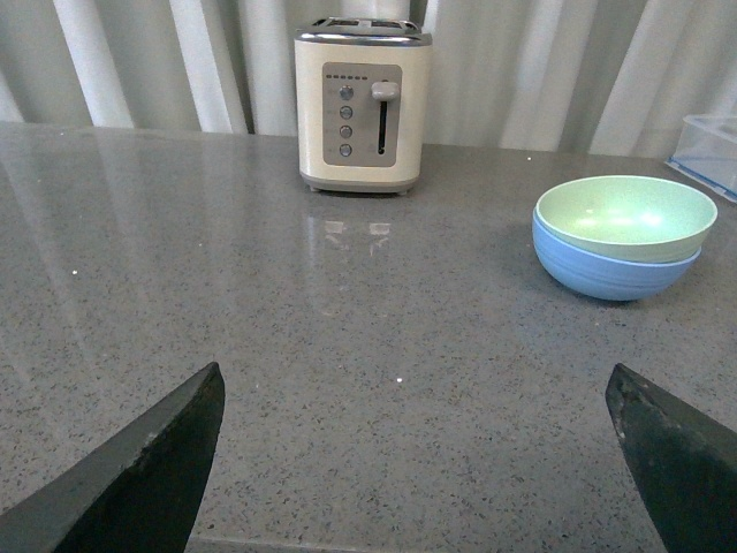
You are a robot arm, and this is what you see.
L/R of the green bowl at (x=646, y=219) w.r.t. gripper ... right
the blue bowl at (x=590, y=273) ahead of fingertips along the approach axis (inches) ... 9.7
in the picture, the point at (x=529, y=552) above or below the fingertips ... below
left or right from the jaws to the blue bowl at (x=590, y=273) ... right
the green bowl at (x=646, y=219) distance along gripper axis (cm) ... 33.2
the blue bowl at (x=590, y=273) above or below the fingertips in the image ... above
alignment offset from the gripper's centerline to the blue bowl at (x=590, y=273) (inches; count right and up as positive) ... (6.7, -4.3)
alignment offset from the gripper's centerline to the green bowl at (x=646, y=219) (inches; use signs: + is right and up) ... (10.2, -3.8)
